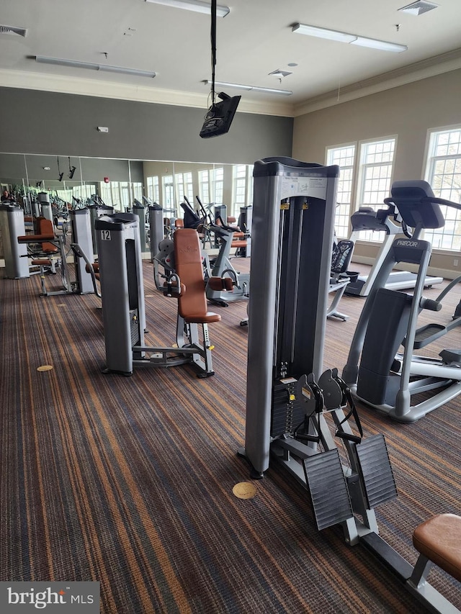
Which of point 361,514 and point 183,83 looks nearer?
point 361,514

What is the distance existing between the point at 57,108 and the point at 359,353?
808 centimetres

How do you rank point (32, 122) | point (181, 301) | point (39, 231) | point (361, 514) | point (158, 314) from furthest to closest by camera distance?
point (32, 122)
point (39, 231)
point (158, 314)
point (181, 301)
point (361, 514)

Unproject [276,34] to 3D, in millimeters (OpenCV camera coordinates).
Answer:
(678, -3986, 5711)

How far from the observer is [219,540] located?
1.70m

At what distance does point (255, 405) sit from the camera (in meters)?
1.98

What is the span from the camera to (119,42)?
595 centimetres

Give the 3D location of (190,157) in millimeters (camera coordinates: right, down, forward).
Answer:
(-978, -3648, 9570)

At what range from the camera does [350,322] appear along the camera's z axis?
4.84 meters

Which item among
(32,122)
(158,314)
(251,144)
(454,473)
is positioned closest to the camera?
(454,473)

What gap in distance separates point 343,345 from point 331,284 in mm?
828

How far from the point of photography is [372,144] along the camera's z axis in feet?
27.9

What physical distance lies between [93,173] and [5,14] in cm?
376

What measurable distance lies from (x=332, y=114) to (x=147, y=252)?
5525 millimetres

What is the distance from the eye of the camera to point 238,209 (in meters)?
10.3

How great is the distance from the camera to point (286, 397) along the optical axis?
6.92ft

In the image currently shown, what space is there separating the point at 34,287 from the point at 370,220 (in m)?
5.24

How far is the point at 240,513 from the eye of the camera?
185 cm

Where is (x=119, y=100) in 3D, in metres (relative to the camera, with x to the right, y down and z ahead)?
(-2.43, -4.51, 8.54)

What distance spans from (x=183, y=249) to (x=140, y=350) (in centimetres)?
96

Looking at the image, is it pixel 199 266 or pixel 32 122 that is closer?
pixel 199 266

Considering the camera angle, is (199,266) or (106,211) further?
(106,211)

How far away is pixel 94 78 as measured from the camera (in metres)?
7.99
